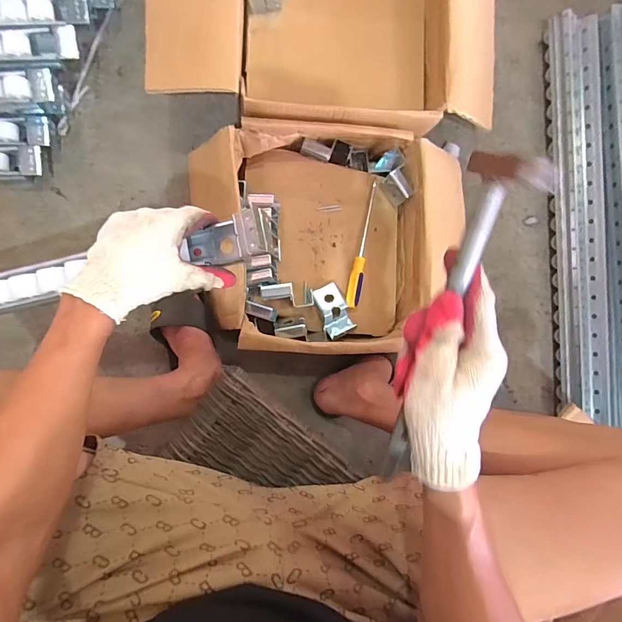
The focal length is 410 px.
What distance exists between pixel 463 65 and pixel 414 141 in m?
0.155

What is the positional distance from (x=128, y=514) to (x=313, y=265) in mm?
442

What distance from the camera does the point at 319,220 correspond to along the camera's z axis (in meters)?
0.685

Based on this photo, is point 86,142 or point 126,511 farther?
point 86,142

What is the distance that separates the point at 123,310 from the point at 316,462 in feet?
1.012

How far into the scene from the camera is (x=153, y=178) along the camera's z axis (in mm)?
691

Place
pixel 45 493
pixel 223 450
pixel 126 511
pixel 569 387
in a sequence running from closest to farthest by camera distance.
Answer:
1. pixel 45 493
2. pixel 126 511
3. pixel 223 450
4. pixel 569 387

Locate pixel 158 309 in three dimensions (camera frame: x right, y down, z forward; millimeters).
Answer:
(-244, -1, 639)

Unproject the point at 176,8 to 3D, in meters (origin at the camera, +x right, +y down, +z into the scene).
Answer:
(-0.198, -0.442, 0.603)

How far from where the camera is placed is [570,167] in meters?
0.798

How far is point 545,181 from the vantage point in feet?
2.684

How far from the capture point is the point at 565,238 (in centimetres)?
79.8

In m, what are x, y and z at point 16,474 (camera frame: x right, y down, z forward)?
(-0.222, 0.123, 0.293)

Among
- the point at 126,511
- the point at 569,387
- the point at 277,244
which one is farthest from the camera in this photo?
the point at 569,387

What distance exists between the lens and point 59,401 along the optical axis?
32.8cm

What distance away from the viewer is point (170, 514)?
0.391 m

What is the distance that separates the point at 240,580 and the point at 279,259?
448 mm

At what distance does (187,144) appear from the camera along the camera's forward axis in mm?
705

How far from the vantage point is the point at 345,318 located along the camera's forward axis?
2.222ft

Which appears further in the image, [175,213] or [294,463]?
[294,463]

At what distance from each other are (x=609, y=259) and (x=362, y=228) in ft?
1.606

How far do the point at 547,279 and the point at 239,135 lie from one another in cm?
63.9

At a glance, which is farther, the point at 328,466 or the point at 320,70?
the point at 320,70
